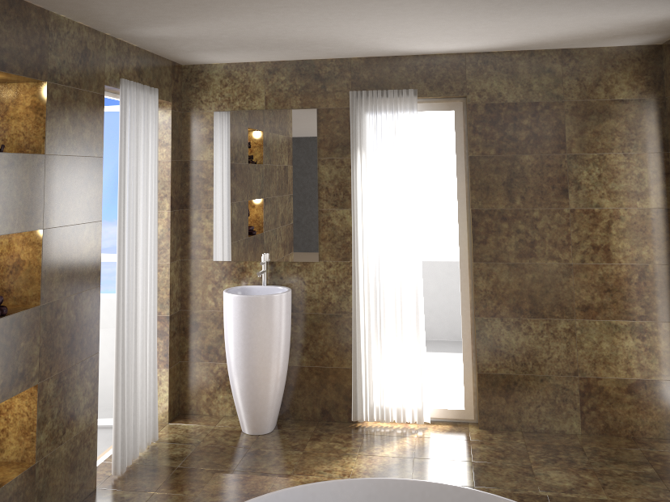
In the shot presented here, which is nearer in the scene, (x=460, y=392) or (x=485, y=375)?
(x=485, y=375)

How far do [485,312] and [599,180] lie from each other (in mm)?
1148

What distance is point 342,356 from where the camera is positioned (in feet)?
16.6

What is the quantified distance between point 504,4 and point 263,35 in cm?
142

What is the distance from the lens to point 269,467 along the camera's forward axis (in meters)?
4.37

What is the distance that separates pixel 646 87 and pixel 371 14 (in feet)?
7.06

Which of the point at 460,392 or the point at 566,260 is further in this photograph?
the point at 460,392

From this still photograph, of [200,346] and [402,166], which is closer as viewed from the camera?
[402,166]

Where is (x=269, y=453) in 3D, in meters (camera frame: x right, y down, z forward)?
(-0.40, 1.19, 4.57)

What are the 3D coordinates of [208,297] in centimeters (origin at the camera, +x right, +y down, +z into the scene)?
(-91, 32, 517)

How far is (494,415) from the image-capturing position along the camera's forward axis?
4.94m

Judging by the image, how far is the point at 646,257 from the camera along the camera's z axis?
4.68 metres

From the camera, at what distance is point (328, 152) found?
194 inches

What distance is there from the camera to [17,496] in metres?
3.37

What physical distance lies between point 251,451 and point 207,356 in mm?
858

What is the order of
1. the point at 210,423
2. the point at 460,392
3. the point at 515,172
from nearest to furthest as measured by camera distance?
the point at 515,172 → the point at 210,423 → the point at 460,392

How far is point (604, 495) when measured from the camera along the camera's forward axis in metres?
4.03

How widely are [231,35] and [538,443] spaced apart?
314cm

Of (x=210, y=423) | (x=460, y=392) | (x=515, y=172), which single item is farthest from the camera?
(x=460, y=392)

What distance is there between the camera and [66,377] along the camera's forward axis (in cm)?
371

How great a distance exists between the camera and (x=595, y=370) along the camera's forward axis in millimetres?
4808

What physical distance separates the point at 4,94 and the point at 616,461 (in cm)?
395

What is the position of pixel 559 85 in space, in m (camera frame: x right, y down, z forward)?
(1.52, -1.10, 4.63)
